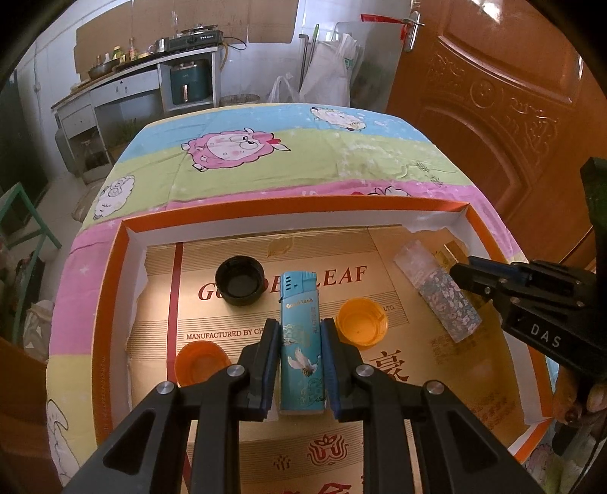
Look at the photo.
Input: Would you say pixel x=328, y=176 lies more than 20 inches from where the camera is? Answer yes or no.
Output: no
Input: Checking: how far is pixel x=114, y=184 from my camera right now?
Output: 7.8 inches
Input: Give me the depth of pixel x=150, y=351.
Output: 4.3 inches
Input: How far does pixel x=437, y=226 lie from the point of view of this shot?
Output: 7.6 inches
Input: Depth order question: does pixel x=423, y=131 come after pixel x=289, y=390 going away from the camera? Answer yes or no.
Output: yes
